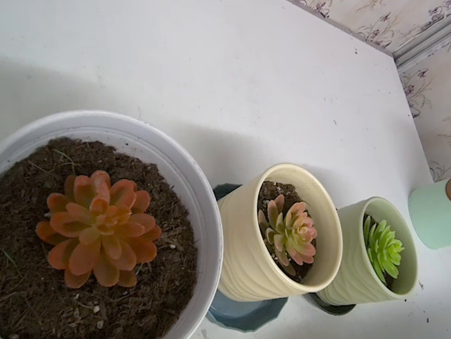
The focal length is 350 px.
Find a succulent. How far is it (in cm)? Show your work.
Location: (102, 232)
Edge pixels: (97, 171), (99, 283)
Apparent size = sqrt((99 - 97)^2 + (283 - 171)^2) = 112 px
Real size: about 5.8 cm
Distance from the camera = focal length * real size / apparent size = 350 * 5.8 / 112 = 18.1 cm
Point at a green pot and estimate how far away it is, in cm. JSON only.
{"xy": [355, 286], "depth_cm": 35.9}
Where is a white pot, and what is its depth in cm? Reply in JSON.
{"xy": [254, 279], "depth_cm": 28.2}
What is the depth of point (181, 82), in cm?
40.1
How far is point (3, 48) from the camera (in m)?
0.296
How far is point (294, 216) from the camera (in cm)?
30.9
